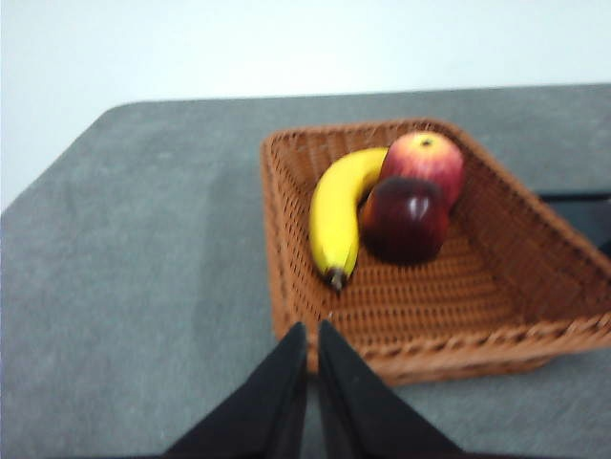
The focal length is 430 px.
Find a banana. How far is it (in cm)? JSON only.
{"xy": [350, 176], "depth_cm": 36.6}
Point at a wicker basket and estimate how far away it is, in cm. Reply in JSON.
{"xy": [514, 294], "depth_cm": 29.3}
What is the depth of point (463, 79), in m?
0.700
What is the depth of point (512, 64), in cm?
68.9
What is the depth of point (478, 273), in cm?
31.8
